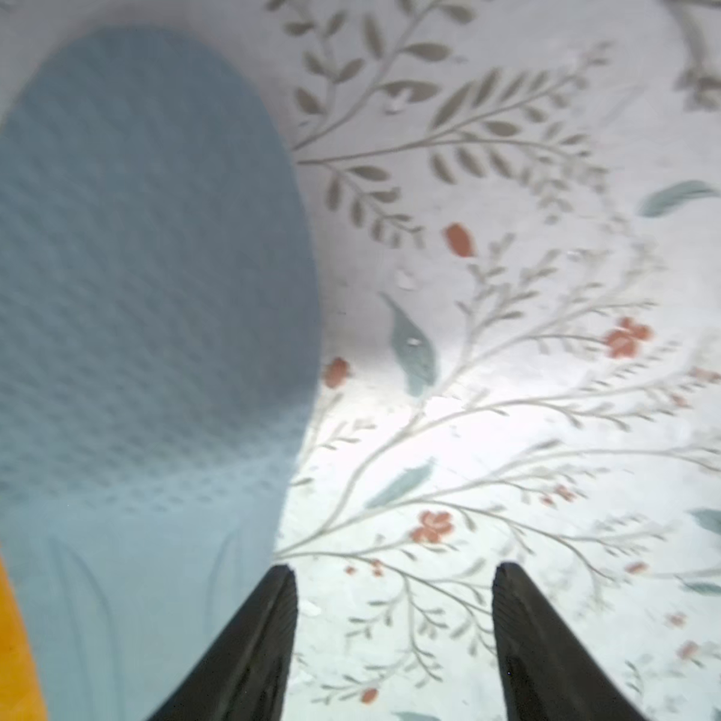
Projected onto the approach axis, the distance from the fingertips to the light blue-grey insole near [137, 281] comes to 3 centimetres.
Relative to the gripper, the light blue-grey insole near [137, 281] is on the left.
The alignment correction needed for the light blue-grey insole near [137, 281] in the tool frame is 7 centimetres left and 6 centimetres up.
